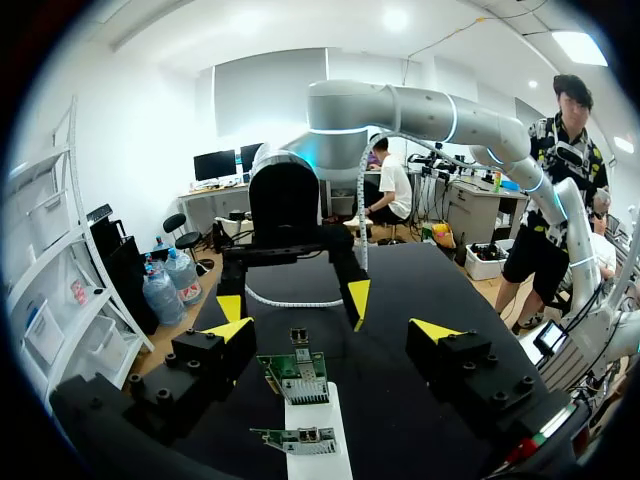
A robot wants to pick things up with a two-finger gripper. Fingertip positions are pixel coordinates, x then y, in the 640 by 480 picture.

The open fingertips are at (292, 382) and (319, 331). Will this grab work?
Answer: Yes

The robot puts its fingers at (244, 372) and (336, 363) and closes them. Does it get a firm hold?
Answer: No

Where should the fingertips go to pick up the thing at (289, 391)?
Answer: [[251, 358], [330, 354]]

